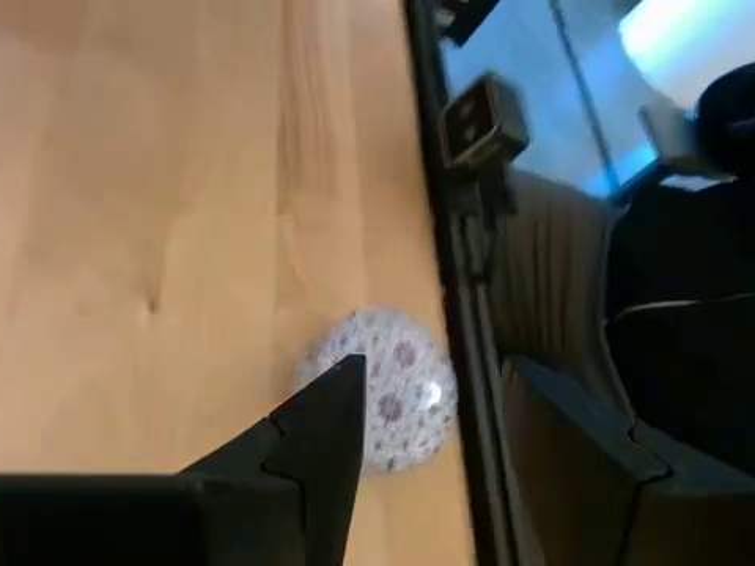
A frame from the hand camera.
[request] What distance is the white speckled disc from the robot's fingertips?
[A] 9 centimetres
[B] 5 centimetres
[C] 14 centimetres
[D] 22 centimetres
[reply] [A]
